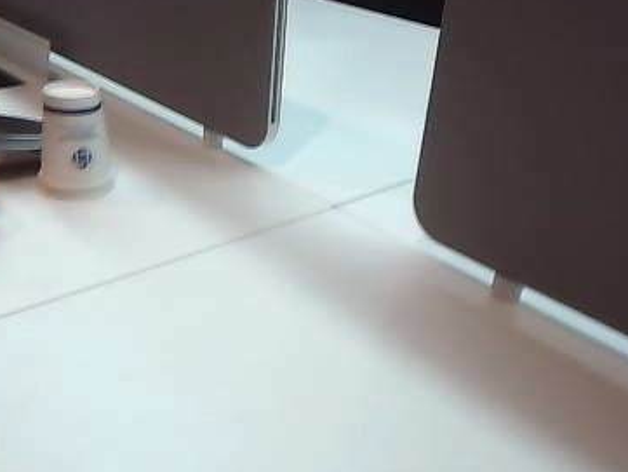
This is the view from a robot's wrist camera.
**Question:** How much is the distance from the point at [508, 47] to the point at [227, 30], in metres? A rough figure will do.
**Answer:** Just about 0.32 m.

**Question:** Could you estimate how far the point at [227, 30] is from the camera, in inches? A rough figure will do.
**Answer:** It's roughly 32 in from the lens.

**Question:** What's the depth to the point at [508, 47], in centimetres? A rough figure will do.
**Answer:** Looks like 58 cm.

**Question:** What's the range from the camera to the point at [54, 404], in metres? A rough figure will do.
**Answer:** The point at [54, 404] sits about 0.48 m away.

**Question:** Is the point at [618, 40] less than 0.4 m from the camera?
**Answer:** nope

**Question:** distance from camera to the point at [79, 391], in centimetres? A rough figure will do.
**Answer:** The camera is 50 cm from the point at [79, 391].

